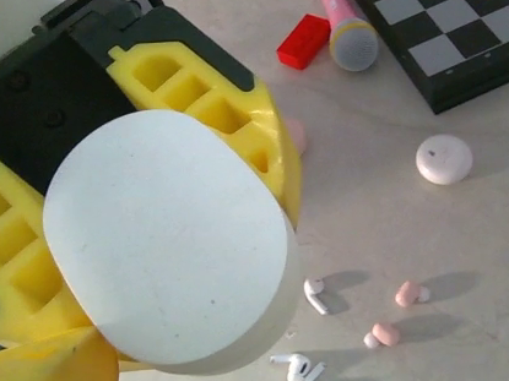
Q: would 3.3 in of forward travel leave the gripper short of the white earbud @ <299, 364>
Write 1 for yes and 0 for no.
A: 1
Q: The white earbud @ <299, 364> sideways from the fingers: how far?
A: Left 1.2 cm.
